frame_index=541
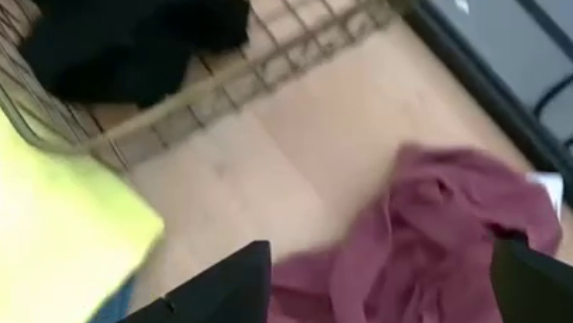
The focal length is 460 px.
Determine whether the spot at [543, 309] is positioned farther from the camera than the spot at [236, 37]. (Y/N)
N
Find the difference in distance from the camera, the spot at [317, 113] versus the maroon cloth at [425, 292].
Approximately 2.6 in.
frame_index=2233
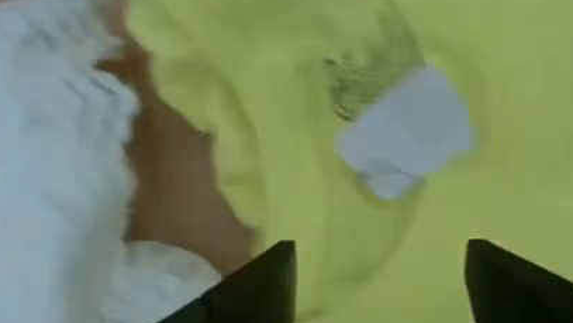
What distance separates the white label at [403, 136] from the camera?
About 6.5 in.
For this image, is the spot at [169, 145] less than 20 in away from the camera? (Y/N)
Y
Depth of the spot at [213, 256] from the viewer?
The spot at [213, 256] sits about 9.0 in away.
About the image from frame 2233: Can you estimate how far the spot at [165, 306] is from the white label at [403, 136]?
That's roughly 4.5 in.
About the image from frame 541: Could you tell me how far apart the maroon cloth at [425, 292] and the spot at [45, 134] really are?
Straight line: 9.7 in.
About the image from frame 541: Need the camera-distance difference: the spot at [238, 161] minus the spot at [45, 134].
It's 2.2 in deeper.
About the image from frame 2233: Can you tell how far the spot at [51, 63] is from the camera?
Roughly 8.3 in from the viewpoint.
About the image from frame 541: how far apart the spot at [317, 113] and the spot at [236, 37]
3.4 in or so.
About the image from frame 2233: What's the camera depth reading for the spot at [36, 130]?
The depth is 7.7 in.
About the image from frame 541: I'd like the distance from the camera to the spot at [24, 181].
Somewhere near 10.0 in.
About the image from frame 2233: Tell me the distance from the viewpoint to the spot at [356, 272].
Roughly 6.3 in from the viewpoint.
